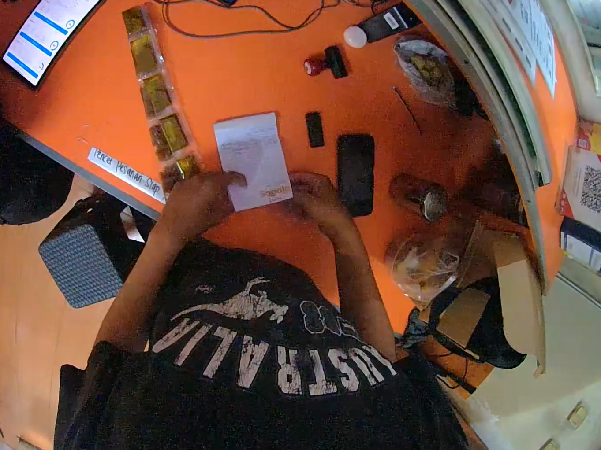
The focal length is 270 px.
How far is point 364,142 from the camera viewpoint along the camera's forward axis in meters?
0.52

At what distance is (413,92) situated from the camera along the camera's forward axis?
1.620 feet

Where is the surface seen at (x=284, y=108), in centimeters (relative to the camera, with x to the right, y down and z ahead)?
(-2.4, -20.6, 44.7)

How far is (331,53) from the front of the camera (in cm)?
43.5

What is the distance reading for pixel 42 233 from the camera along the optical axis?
1077 mm

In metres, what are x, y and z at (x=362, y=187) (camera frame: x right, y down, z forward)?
(0.128, -0.077, 0.543)

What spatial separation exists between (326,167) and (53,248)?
875 mm

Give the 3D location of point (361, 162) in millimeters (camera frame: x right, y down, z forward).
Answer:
(124, -124, 526)

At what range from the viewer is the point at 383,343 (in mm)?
435

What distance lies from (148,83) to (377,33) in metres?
0.45

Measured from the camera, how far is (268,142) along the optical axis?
448 mm

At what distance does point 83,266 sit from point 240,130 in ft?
2.35

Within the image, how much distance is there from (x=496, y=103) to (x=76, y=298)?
3.849 feet

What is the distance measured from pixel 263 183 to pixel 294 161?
0.244ft

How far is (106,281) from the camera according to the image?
710mm

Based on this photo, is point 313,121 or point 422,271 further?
point 422,271

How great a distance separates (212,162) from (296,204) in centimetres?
16.3

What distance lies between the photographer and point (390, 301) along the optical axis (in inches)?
27.79

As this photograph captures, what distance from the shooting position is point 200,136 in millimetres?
420
